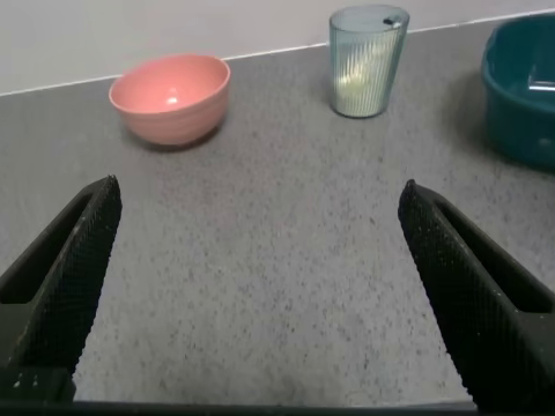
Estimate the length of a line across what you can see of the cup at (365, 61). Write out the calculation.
Real size ≈ 7.3 cm
Opposite edges: (331, 61), (398, 61)
Apparent size = 398 − 331 = 67 px
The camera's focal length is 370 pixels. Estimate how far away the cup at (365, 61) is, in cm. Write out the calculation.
Depth = focal length × real size / apparent size = 370 × 7.3 / 67 = 40.3 cm
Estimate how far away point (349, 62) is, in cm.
41.5
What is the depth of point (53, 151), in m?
0.51
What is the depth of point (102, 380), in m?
0.27
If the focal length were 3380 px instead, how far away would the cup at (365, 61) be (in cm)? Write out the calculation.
Depth = focal length × real size / apparent size = 3380 × 7.3 / 67 = 368.3 cm
